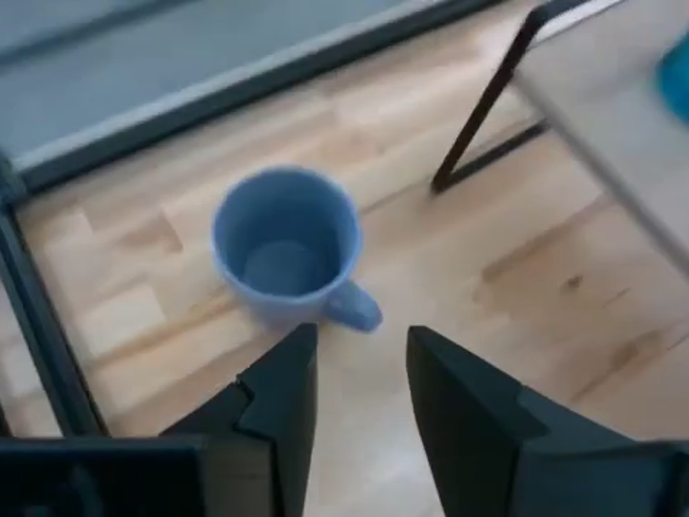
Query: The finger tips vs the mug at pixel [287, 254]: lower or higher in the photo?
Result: lower
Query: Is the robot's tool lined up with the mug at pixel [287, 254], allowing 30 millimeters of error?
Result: no
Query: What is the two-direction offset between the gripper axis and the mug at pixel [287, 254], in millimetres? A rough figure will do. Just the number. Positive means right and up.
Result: [-38, -60]
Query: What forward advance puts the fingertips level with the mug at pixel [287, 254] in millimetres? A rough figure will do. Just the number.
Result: 241
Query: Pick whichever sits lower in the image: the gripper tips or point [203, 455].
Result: point [203, 455]
